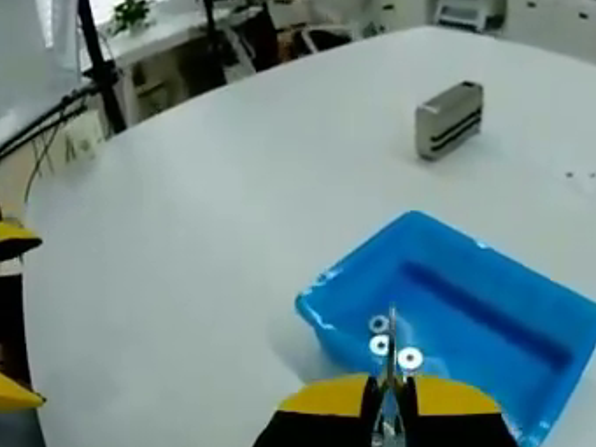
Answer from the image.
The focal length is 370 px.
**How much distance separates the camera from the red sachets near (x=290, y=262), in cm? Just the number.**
No red sachets in view.

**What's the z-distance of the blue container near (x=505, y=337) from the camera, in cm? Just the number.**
22.6

